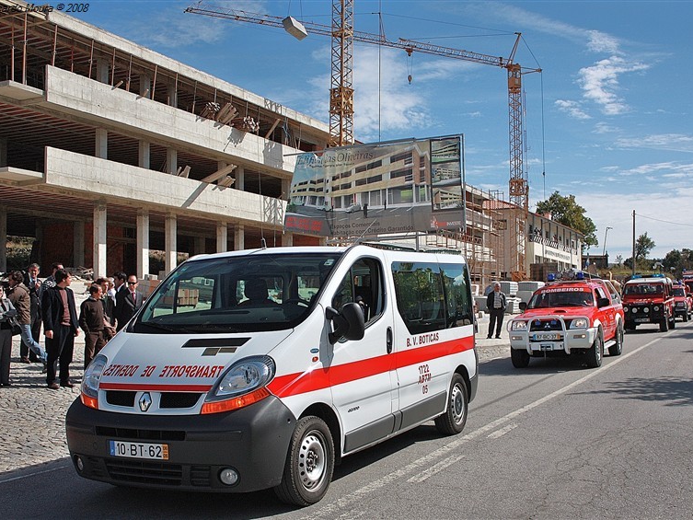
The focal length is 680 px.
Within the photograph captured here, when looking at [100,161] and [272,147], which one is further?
[272,147]

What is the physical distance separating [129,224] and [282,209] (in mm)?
10039

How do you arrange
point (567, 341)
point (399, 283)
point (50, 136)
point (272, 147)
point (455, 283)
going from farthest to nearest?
point (272, 147) → point (50, 136) → point (567, 341) → point (455, 283) → point (399, 283)

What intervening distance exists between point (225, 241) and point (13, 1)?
61.2 ft

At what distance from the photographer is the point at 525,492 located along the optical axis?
220 inches

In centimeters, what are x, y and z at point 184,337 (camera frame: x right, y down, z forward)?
(-127, 61, 537)

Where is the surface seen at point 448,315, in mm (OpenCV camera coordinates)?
(1190, 643, 7959)

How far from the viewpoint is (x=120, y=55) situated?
34.7m

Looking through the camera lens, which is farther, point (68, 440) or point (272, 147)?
point (272, 147)

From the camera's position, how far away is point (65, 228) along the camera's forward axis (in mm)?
43962

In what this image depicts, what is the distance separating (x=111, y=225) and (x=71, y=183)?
13.7 meters

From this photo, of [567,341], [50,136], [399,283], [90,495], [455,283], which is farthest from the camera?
[50,136]

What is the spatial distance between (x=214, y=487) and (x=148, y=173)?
32464 millimetres

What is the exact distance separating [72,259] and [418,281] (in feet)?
137

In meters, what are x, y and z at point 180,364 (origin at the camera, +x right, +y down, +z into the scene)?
(-1.21, 0.76, 5.00)

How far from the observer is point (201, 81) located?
3926cm

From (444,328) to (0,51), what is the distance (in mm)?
32355

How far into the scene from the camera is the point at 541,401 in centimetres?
1017

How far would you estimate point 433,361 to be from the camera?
7.34m

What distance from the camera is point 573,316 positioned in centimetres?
1405

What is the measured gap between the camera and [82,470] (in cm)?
517

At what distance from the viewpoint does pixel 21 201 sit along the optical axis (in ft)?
116

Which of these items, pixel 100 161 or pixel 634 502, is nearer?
pixel 634 502
